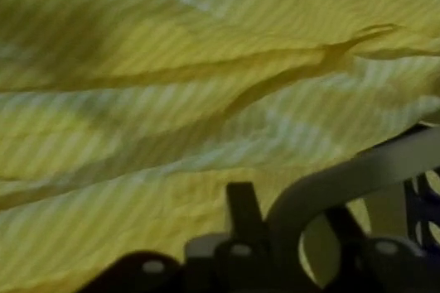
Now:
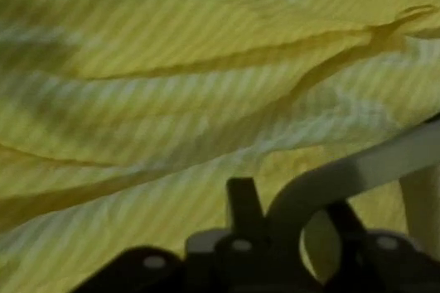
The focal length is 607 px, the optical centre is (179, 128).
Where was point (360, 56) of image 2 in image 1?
[307, 76]
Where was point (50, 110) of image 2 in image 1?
out of view
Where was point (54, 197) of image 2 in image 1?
out of view
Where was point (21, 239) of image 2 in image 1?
out of view
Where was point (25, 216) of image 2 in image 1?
out of view
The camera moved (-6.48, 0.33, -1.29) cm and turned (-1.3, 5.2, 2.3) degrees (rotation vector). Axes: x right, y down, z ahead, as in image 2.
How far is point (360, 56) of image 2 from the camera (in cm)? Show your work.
In image 1: (307, 76)
Lens distortion: small
Corrected for the turn = (307, 76) rotated by (1.3, -5.2, -2.3) degrees = (248, 59)
Parallax in x = 248 - 360 = -112 px
Pixels from centre = 248 - 179 = 69 px
Depth = (focal length * move right - pixels from centre * move ahead) / parallax = (607 * (-6.48) - 69 * (-1.29)) / (-112) = (-3933.36 - (-89.01)) / (-112) = -3844.35 / (-112) = 34.3 cm
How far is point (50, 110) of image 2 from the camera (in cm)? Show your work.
In image 1: out of view, so can't triangulate
Depth by eye ≈ 27.0 cm
